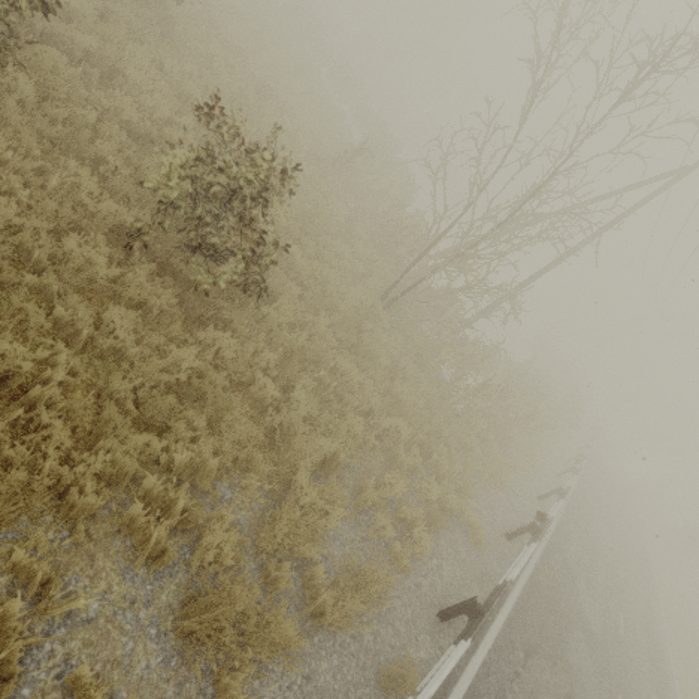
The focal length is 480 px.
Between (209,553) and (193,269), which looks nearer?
(209,553)

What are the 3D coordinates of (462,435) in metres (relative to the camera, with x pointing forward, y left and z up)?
(12.62, -3.00, -2.20)

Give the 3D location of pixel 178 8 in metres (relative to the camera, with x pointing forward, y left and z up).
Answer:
(12.81, 4.72, 9.48)

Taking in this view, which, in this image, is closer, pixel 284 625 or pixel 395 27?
pixel 284 625

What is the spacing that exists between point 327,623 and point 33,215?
19.1ft

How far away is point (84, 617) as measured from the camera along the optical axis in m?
4.30

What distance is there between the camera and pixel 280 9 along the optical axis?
84.1ft

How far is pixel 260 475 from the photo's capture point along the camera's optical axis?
6725mm

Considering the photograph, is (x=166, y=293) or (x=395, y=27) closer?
(x=166, y=293)

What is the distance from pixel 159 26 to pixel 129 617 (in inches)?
485

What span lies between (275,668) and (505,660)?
214 inches

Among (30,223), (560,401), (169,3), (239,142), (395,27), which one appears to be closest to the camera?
(30,223)

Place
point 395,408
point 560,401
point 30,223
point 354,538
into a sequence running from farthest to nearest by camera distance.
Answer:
point 560,401 > point 395,408 > point 354,538 > point 30,223

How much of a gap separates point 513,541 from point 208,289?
10.3 m

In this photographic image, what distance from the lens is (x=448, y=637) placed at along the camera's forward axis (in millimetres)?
8161

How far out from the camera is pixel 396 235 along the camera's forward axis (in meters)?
16.0

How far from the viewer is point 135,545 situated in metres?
4.91

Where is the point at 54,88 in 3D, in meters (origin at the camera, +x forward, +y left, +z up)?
(7.18, 4.36, 3.90)

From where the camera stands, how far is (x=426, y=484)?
31.2 feet

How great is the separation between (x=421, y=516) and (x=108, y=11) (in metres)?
12.0

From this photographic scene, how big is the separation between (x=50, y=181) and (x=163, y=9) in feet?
27.1

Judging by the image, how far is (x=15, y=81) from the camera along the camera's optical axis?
6.71 metres
